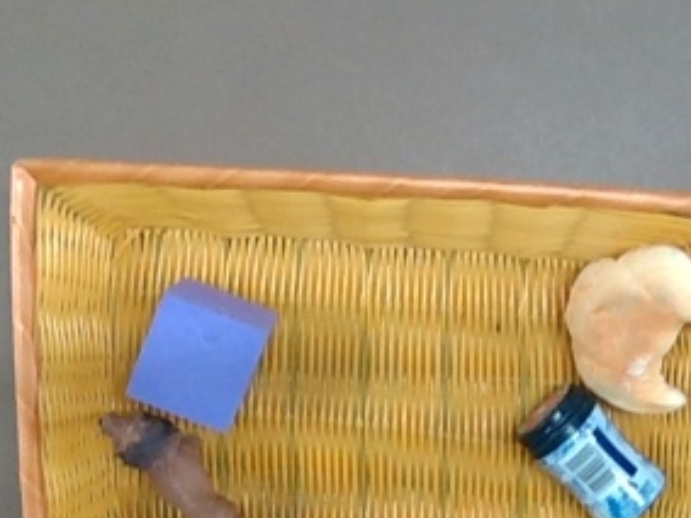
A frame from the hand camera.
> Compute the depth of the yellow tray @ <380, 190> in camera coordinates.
0.499 m.
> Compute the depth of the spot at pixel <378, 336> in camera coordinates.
0.561 m.
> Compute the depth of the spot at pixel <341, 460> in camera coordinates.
0.564 m.
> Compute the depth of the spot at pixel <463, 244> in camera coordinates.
0.546 m.
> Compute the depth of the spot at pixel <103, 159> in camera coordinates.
0.581 m.
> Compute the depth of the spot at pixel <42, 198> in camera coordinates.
0.515 m.
